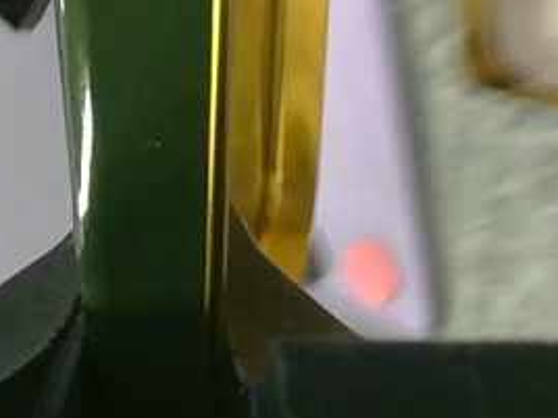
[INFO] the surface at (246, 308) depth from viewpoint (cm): 8.9
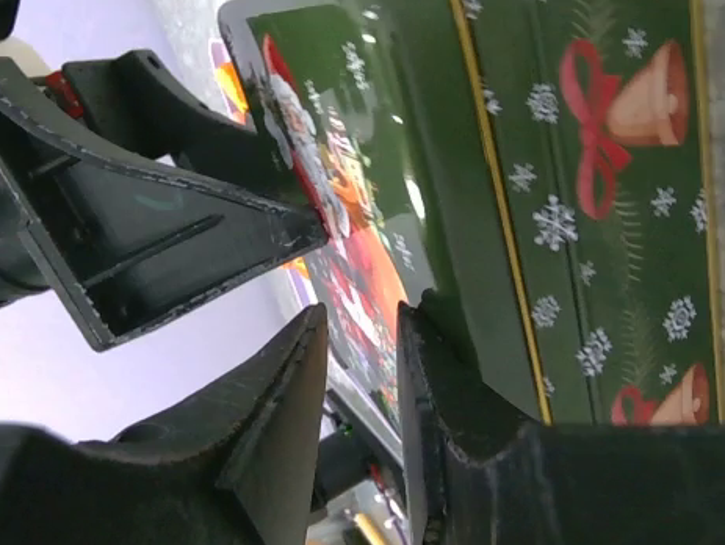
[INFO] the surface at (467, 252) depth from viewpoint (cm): 11.7
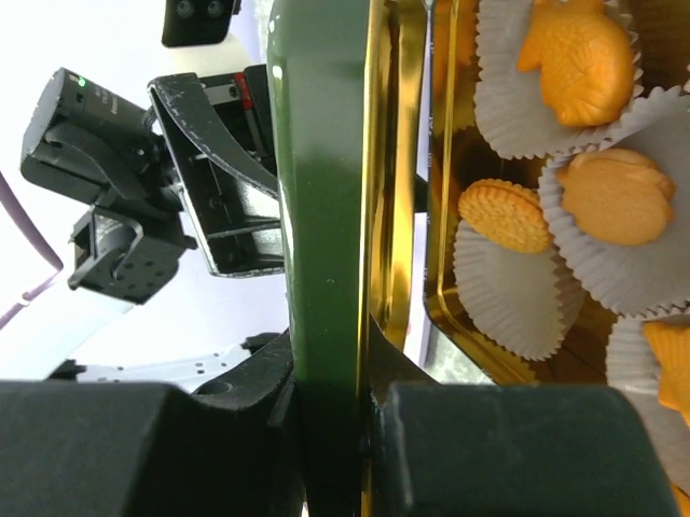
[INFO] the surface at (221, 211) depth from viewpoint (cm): 21.5
